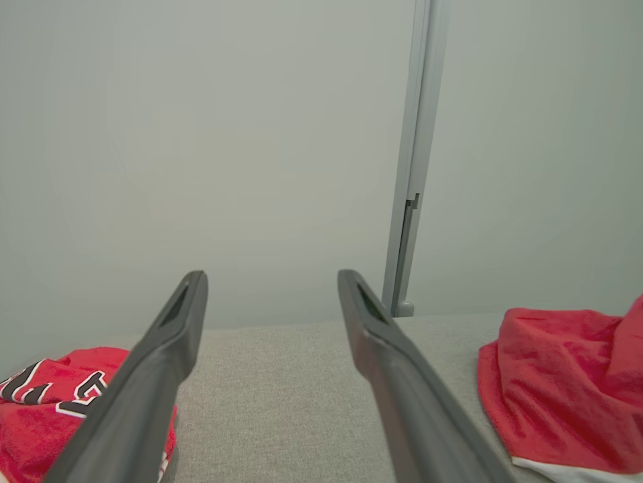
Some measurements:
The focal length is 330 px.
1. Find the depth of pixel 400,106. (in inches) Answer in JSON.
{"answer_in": 26.3}
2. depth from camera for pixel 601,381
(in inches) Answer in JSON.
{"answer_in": 10.7}
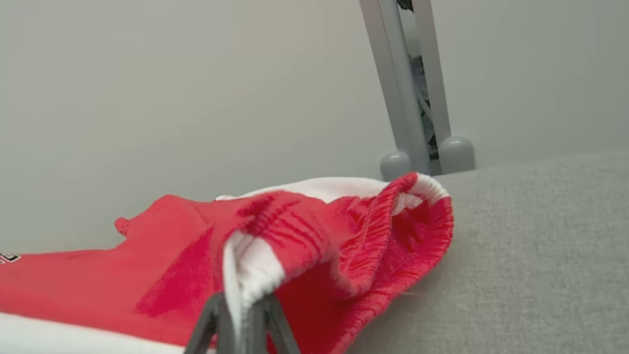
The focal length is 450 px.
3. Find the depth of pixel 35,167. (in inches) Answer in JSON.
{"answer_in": 30.2}
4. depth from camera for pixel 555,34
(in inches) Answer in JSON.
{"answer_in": 20.7}
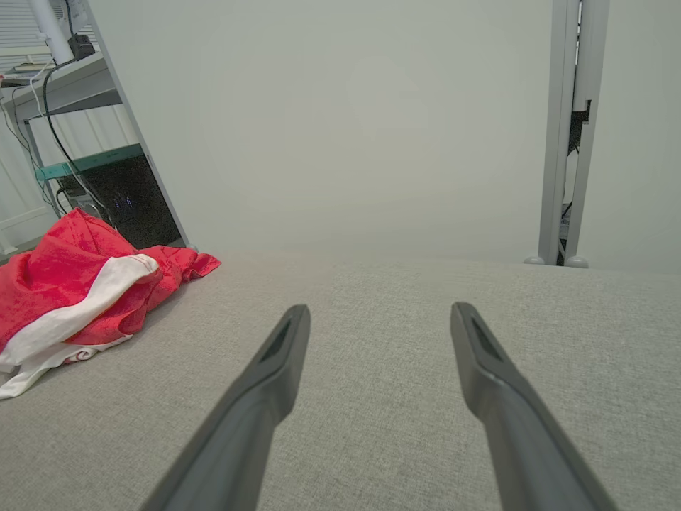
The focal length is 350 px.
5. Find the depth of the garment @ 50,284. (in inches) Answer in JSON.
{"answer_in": 15.0}
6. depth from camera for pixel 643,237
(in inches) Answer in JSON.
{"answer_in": 21.0}
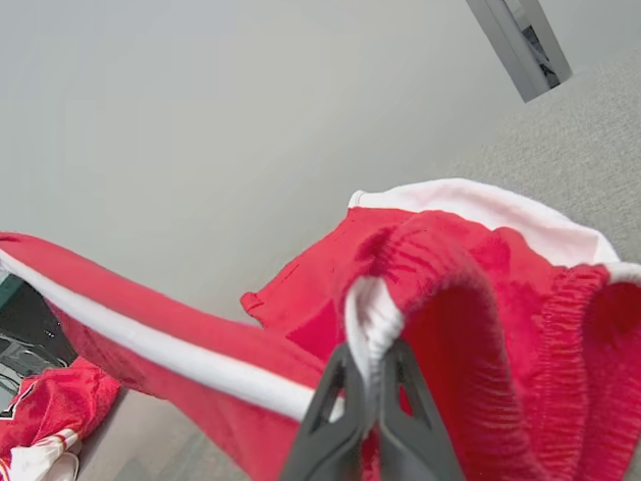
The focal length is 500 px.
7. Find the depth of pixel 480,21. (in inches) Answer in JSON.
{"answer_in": 24.0}
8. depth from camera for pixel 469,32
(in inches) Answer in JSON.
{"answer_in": 24.4}
